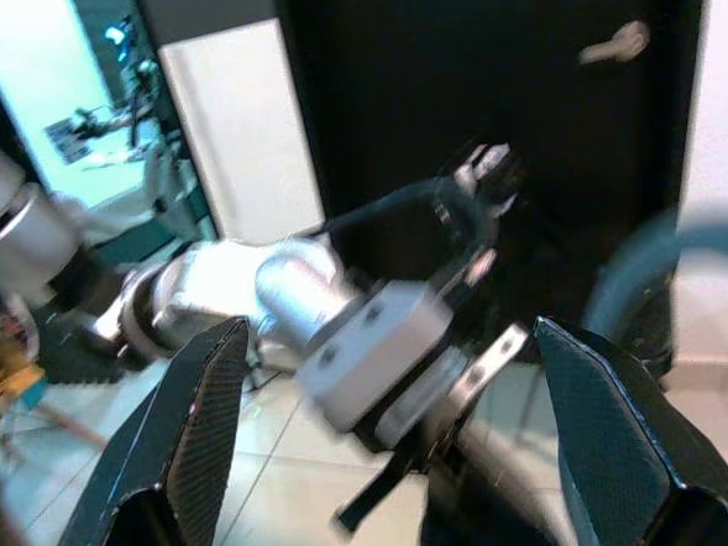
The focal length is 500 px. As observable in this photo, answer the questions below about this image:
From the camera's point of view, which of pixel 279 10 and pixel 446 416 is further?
pixel 279 10

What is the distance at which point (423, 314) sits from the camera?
177 millimetres

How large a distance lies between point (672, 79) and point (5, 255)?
1103 mm

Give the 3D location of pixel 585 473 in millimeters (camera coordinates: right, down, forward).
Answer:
(39, 35, 88)

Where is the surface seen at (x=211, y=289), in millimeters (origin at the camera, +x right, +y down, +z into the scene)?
(-96, 10, 314)

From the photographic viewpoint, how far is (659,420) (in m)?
0.075

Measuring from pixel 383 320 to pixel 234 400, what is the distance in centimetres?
9.4

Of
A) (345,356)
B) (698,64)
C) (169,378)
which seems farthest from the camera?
(698,64)

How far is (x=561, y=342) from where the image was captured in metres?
0.101

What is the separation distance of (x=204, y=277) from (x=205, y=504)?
25.9 cm

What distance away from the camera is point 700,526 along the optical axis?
67 mm

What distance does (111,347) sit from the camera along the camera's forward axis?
36.3 centimetres

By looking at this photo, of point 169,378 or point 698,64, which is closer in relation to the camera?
point 169,378

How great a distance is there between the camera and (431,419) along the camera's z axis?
191 millimetres

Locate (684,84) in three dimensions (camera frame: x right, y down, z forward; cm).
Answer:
(60.1, -35.5, 94.0)

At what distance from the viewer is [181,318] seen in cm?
32.8

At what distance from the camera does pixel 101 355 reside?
0.368 metres

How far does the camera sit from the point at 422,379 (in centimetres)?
18.4

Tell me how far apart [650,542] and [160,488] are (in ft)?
0.228

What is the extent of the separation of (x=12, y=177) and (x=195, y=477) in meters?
0.331

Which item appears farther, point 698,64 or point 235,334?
point 698,64

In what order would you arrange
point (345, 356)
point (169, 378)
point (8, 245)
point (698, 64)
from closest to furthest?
point (169, 378), point (345, 356), point (8, 245), point (698, 64)
